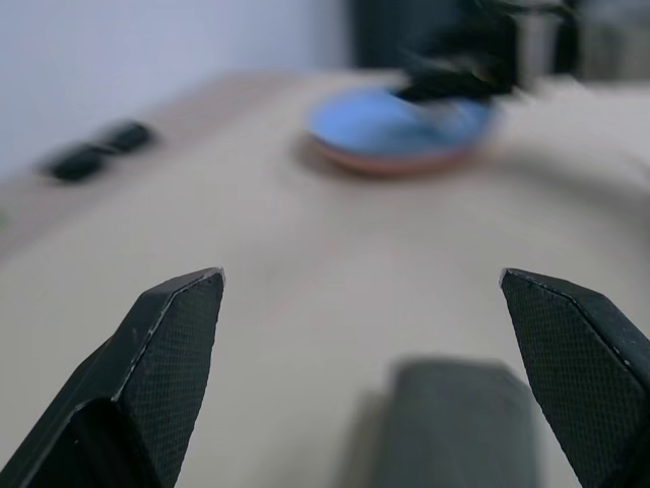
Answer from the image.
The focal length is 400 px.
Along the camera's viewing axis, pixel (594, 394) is 7 centimetres out.
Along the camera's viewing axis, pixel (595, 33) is 28 centimetres out.
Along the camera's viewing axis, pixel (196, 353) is 8 centimetres out.
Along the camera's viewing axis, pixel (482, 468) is 14 centimetres out.
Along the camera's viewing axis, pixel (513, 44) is 30 centimetres out.
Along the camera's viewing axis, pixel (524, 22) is 29 centimetres out.
